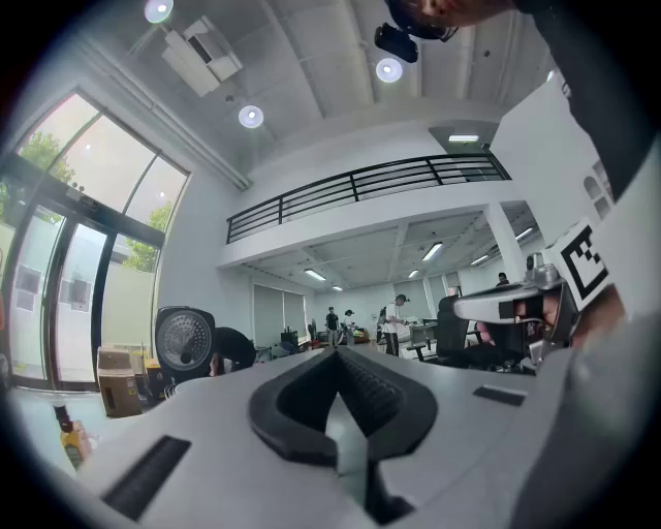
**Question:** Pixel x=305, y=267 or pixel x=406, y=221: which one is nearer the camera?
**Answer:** Pixel x=406, y=221 is in front.

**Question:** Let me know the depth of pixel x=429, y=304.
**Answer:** 6.04 m.

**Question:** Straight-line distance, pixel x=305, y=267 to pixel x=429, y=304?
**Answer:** I'd say 5.48 m.

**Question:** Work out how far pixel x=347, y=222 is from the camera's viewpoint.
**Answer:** Maybe 2.25 m.

